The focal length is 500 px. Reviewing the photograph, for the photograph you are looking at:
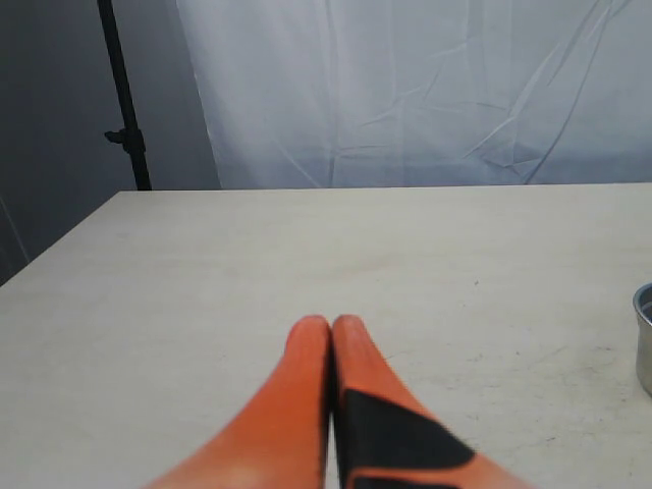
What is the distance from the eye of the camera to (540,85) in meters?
0.683

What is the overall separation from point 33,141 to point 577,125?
1.118 m

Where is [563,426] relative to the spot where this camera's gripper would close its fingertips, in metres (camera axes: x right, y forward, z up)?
(0.156, 0.215, -0.103)

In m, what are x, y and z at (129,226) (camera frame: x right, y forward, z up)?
(-0.252, 0.651, -0.006)

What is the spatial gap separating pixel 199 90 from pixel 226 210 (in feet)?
0.663

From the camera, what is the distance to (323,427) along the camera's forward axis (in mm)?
78

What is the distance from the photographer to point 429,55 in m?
0.681

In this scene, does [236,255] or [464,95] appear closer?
[236,255]

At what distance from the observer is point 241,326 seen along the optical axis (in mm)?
451

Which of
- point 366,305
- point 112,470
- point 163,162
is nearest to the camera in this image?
point 112,470

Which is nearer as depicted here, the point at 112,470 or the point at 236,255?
the point at 112,470

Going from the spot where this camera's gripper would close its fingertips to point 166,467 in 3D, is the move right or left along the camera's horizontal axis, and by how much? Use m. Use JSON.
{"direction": "left", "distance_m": 0.105}

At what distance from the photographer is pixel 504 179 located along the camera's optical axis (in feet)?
2.477

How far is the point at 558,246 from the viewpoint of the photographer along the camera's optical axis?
1.752ft

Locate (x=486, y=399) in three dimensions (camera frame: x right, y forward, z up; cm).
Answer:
(11.5, 35.8, -12.6)

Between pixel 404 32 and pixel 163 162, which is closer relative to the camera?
pixel 404 32

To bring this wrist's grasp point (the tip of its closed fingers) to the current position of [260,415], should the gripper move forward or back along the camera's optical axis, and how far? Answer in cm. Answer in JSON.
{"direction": "back", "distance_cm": 4.4}

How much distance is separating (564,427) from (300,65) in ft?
1.813

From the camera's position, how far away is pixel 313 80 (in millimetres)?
718

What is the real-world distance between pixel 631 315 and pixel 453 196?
0.277 m

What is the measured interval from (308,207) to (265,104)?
0.611 feet

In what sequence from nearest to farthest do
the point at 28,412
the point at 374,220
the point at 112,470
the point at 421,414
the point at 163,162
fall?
the point at 421,414, the point at 112,470, the point at 28,412, the point at 374,220, the point at 163,162

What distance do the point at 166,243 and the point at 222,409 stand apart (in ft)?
0.921

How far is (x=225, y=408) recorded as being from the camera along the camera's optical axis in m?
0.370

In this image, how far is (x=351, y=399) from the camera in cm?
8.1

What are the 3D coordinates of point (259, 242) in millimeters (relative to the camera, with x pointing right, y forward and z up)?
(-76, 585, -25)

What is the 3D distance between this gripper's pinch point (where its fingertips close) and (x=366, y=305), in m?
0.349
